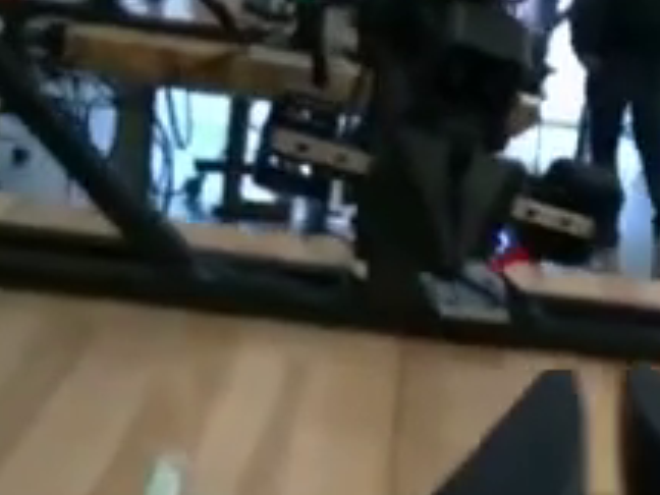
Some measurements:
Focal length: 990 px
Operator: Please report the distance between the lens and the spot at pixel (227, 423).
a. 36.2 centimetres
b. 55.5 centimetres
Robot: b
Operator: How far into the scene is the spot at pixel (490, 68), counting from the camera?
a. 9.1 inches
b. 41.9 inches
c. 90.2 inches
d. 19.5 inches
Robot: d
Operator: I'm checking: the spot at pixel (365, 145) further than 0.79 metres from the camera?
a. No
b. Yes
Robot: a
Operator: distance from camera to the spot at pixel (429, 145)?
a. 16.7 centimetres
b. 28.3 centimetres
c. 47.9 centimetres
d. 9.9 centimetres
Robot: c
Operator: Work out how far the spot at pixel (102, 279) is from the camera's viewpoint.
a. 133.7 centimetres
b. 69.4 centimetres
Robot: b
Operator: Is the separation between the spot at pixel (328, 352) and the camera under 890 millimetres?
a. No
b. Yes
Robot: b
